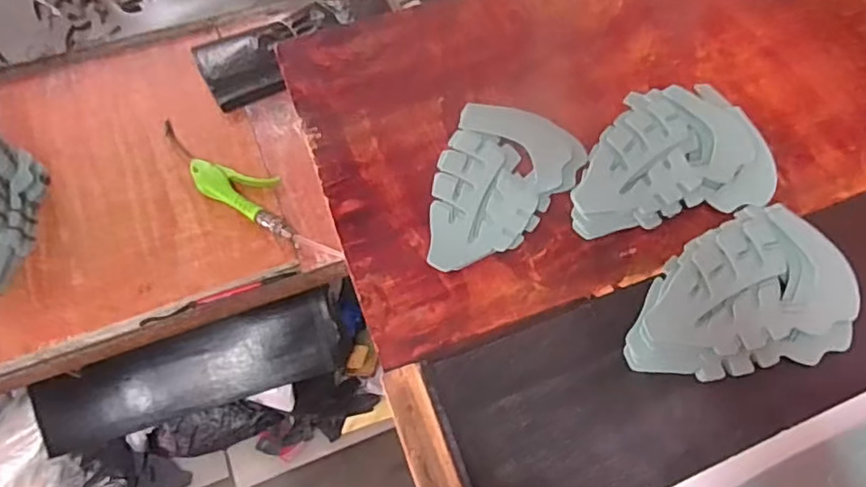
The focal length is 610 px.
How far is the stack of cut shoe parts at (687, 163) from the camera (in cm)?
61.9
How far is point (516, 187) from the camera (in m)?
0.60
